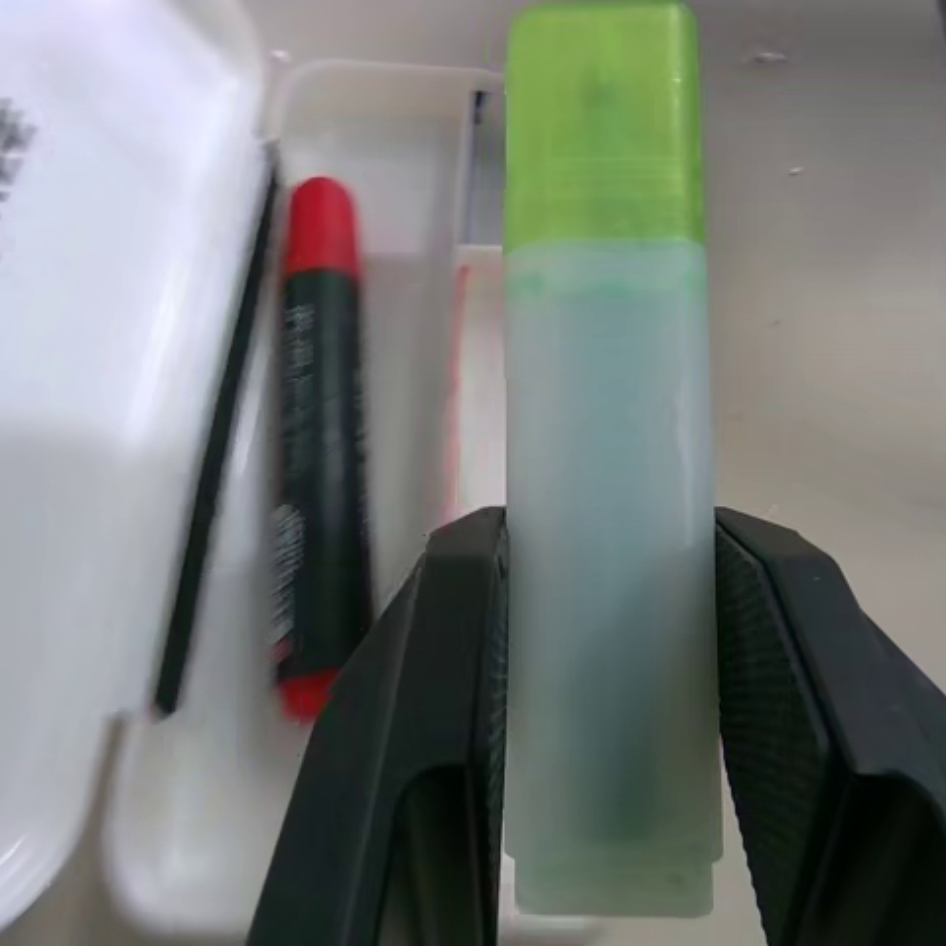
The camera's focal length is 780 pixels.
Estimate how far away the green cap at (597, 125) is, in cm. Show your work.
True span ≈ 2.3 cm
Edges: (506, 129), (699, 121)
Apparent span = sqrt((699 - 506)^2 + (129 - 121)^2) = 193 px
Distance from the camera = focal length * true span / apparent span = 780 * 2.3 / 193 = 9.3 cm
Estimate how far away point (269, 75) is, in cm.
21.4
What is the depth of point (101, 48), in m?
0.16
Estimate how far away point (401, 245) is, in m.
0.19
